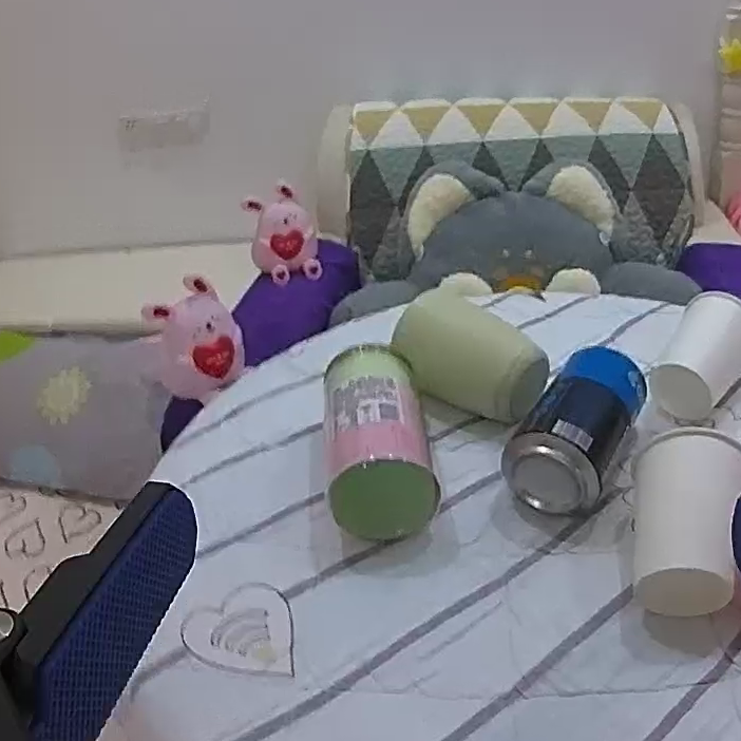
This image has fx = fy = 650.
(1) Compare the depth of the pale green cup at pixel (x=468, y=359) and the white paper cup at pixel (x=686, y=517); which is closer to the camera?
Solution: Should be the white paper cup.
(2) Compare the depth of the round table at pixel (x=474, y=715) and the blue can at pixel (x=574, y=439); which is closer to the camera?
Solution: Should be the round table.
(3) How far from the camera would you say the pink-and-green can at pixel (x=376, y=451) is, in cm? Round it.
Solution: I'd estimate 36 cm.
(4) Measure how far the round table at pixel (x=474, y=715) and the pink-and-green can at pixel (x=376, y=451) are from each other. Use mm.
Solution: Around 157 mm, point to point.
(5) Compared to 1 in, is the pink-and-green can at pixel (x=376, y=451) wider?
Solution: Yes.
